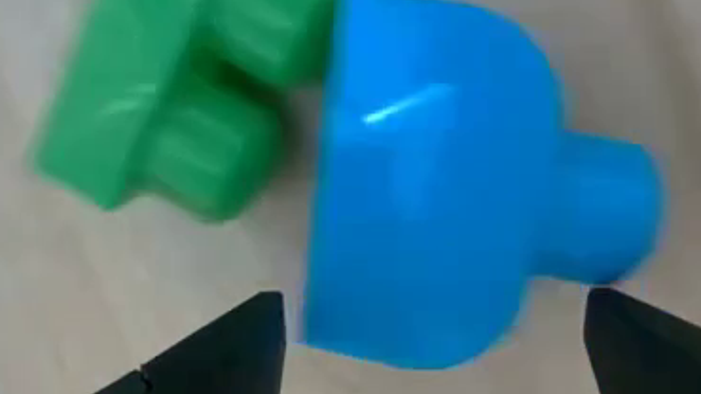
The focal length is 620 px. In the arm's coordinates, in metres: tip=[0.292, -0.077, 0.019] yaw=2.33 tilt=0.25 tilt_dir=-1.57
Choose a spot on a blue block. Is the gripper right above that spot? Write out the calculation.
Blue block: pixel (434, 209)
Spot straight below the gripper: (429, 310)
Gap right in the image ≈ 0.001 m
Gap up in the image ≈ 0.018 m
Image right, in the arm's axes = (cos(yaw), sin(yaw)) = (cos(2.33), sin(2.33)) = (-0.688, 0.725)
Image up, in the arm's axes = (-sin(yaw), cos(yaw)) = (-0.725, -0.688)
Move = gap right * image right + gap up * image up = 0.001 * (-0.688, 0.725) + 0.018 * (-0.725, -0.688) = (-0.014, -0.012) m
Target = tip + move = (0.292, -0.077) + (-0.014, -0.012) = (0.278, -0.089) m
Length of the move = sqrt((-0.014)^2 + (-0.012)^2) = 0.018 m
Lined up (within 0.02 m)? 0.018 < 0.02, so yes
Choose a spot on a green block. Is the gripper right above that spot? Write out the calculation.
Green block: pixel (179, 101)
Spot straight below the gripper: (429, 310)
Gap right in the image ≈ -0.048 m
Gap up in the image ≈ 0.037 m
Image right, in the arm's axes = (cos(yaw), sin(yaw)) = (cos(2.33), sin(2.33)) = (-0.688, 0.725)
Image up, in the arm's axes = (-sin(yaw), cos(yaw)) = (-0.725, -0.688)
Move = gap right * image right + gap up * image up = -0.048 * (-0.688, 0.725) + 0.037 * (-0.725, -0.688) = (0.006, -0.060) m
Target = tip + move = (0.292, -0.077) + (0.006, -0.060) = (0.298, -0.137) m
Length of the move = sqrt(0.006^2 + (-0.060)^2) = 0.060 m
Lined up (within 0.02 m)? 0.060 >= 0.02, so no
